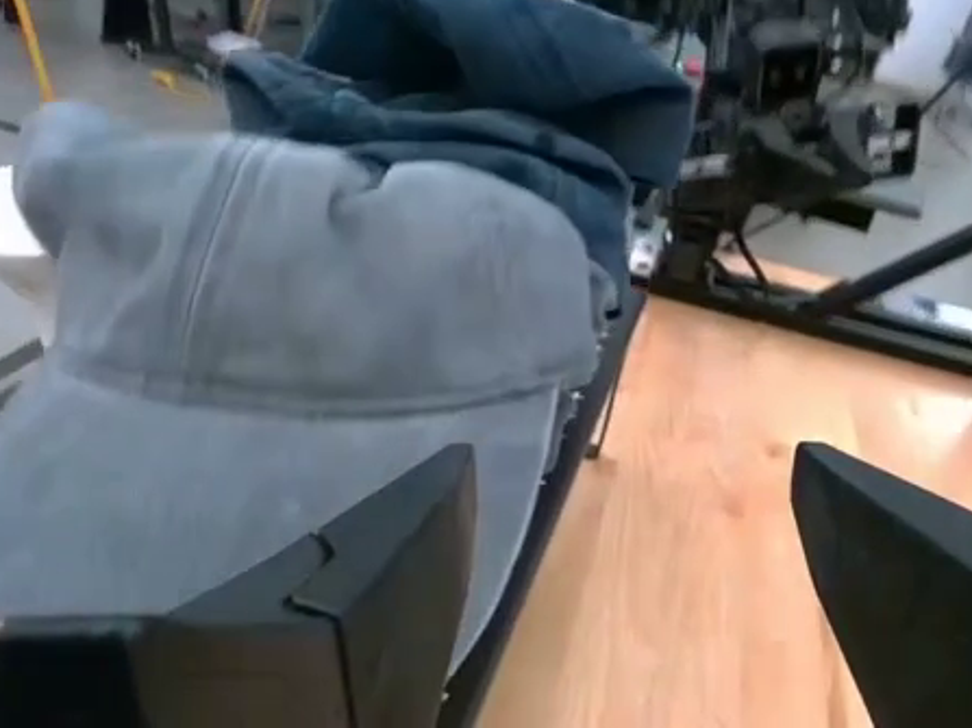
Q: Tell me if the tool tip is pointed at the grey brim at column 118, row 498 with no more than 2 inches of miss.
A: no
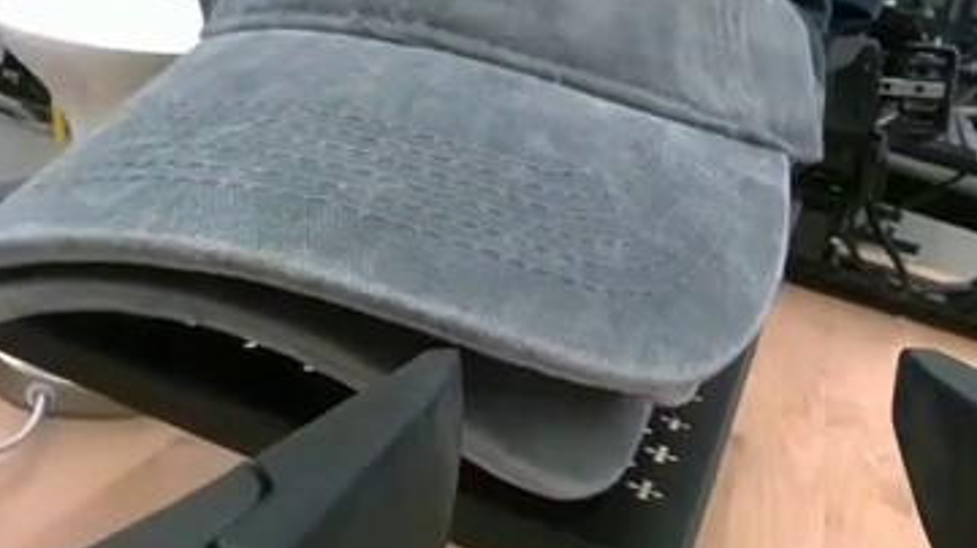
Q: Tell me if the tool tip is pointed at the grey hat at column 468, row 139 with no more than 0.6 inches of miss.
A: no
